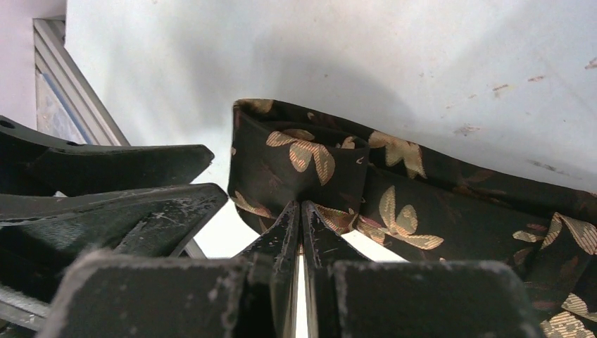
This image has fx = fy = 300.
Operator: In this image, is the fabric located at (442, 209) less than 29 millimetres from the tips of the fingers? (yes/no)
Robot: no
